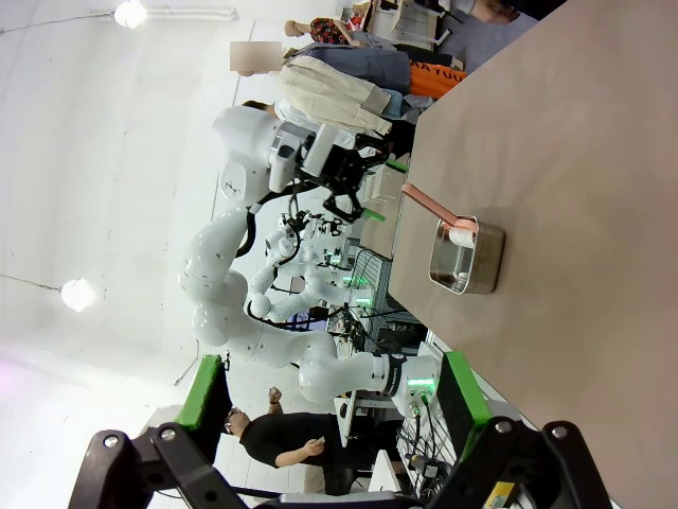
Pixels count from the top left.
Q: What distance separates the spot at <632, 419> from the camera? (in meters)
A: 0.261
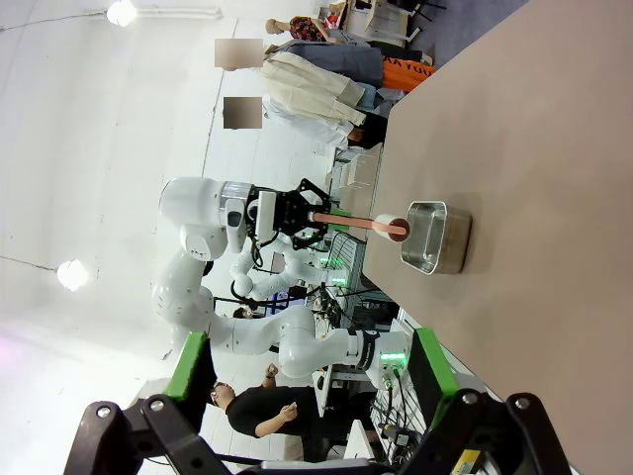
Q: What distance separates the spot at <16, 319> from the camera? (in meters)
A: 3.519
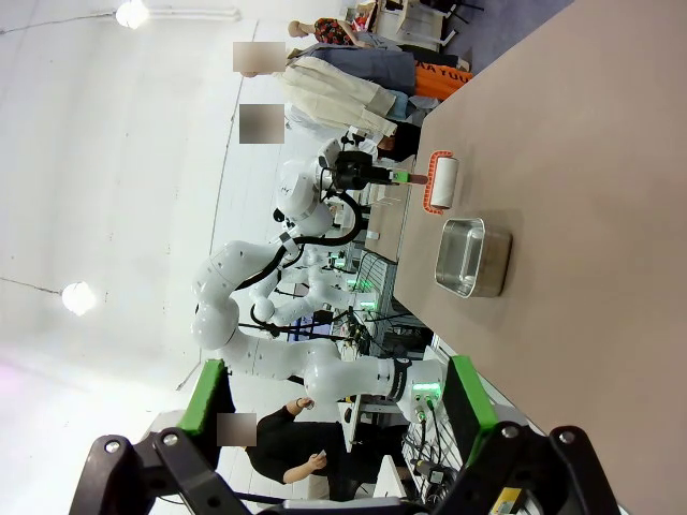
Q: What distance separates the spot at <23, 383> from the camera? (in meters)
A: 3.003
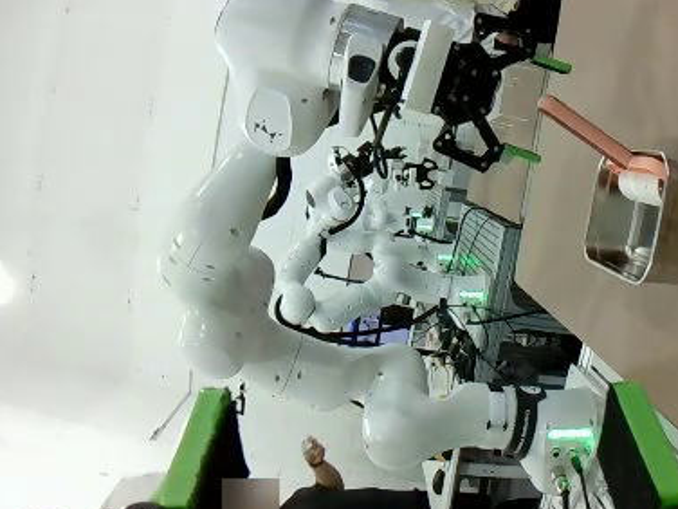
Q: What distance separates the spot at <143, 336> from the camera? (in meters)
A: 4.780
